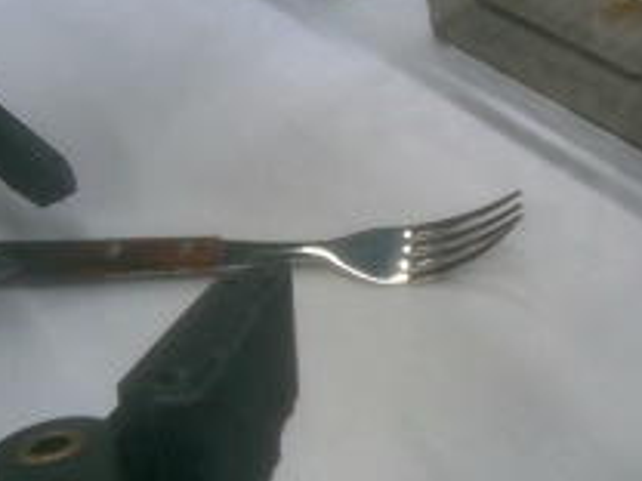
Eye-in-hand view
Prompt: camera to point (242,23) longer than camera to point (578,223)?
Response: Yes

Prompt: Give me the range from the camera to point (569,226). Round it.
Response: 0.22 m

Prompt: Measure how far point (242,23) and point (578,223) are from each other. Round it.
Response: 0.20 m

